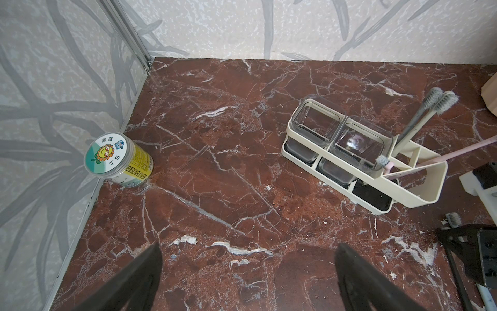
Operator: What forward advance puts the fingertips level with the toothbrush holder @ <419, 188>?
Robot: About 16.1 centimetres along the axis.
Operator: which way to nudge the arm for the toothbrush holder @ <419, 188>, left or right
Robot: It's right for the toothbrush holder @ <419, 188>.
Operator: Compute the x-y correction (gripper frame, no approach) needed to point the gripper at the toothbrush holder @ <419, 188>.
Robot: You'd move 27.4 centimetres to the right and 8.2 centimetres down.
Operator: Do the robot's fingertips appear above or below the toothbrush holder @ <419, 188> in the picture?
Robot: The robot's fingertips appear below the toothbrush holder @ <419, 188> in the picture.
